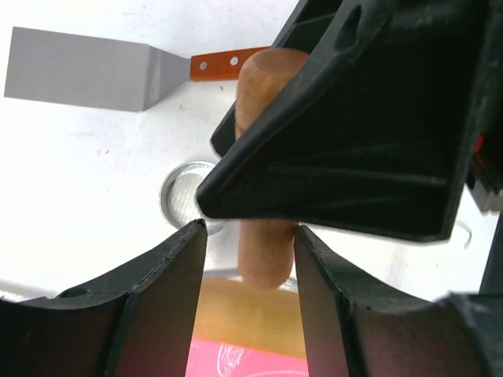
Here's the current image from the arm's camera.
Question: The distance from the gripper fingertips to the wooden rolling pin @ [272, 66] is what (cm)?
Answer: 7.3 cm

